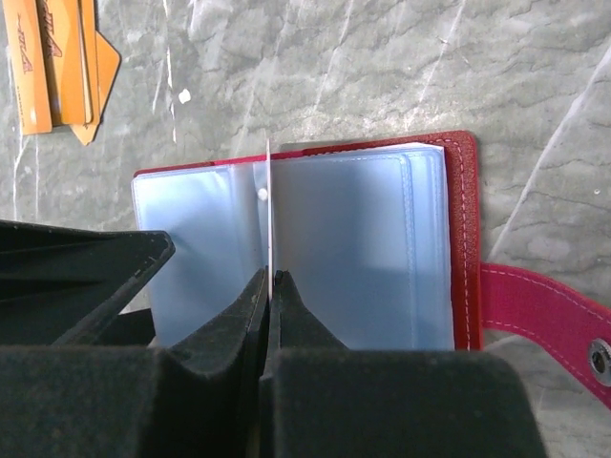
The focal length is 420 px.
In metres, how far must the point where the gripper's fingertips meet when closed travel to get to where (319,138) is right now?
0.05

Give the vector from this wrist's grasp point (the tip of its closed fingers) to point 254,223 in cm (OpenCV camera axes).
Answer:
(-1.0, -2.0, 2.4)

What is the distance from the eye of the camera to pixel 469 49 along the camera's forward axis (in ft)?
0.40

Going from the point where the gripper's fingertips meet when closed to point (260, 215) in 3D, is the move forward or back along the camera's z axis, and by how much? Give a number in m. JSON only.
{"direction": "forward", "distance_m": 0.023}

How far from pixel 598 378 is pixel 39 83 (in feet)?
0.93

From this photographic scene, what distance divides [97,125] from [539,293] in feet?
0.71

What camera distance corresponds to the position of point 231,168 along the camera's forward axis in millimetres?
169

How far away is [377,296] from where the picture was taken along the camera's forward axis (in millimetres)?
147

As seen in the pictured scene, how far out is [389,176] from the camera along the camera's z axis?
0.14 metres

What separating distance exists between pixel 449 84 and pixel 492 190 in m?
0.03

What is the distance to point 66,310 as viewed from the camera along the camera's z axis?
0.14 m

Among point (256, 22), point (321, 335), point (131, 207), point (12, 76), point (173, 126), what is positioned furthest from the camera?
point (12, 76)

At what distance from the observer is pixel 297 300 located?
0.11 meters

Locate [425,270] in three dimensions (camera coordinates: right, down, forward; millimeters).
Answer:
(39, 13, 136)

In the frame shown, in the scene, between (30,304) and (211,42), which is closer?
(30,304)

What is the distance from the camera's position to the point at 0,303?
0.13 metres

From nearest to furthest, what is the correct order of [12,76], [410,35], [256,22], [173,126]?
[410,35] < [256,22] < [173,126] < [12,76]

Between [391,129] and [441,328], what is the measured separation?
0.07 m

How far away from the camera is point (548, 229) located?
0.12m

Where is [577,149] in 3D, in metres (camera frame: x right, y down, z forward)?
(0.073, -0.021, 0.113)

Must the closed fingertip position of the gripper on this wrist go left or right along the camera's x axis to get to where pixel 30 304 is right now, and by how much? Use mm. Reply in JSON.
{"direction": "left", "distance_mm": 82}

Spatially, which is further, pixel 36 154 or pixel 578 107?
pixel 36 154

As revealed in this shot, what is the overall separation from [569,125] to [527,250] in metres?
0.04

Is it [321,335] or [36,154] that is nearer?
[321,335]

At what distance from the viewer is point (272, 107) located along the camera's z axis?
6.28 inches

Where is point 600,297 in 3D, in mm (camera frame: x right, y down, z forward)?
(82, 19, 117)

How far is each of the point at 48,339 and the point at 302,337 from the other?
96 mm
